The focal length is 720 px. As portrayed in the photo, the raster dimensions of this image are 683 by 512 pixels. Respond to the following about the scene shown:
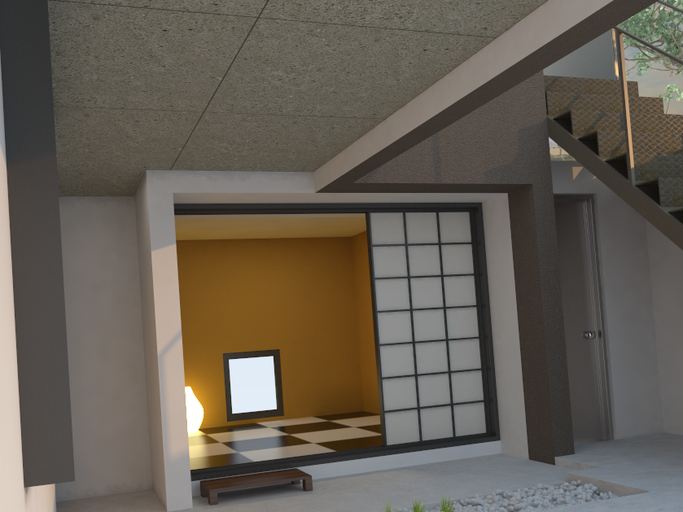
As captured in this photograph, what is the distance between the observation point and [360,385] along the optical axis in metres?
8.37

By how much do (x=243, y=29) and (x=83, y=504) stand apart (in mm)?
3564

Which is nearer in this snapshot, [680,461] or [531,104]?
[680,461]

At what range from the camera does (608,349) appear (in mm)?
5814

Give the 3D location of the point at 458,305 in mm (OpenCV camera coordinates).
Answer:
(955, 408, 5889)

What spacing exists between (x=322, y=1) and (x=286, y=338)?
5.89 m

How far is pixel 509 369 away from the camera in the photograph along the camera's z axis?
222 inches

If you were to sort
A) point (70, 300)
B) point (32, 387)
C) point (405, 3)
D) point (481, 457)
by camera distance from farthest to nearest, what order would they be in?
point (481, 457)
point (70, 300)
point (405, 3)
point (32, 387)

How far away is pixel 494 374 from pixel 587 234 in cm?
138

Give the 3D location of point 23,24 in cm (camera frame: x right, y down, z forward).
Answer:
(-72, -52, 164)

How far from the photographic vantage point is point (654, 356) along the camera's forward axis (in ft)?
19.5

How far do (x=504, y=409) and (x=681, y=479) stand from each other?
5.44 ft

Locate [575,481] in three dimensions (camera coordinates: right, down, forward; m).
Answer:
(1.47, 1.42, 4.49)

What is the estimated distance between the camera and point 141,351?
526 cm

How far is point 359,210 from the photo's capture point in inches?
222

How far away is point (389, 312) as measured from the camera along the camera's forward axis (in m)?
5.65

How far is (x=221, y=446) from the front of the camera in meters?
6.21

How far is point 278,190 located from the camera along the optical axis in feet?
16.2

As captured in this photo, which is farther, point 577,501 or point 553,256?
point 553,256

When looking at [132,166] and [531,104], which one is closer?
[132,166]

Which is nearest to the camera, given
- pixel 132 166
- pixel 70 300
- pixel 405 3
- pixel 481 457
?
pixel 405 3

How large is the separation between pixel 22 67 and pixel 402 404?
4.44 meters

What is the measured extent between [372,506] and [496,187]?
249cm
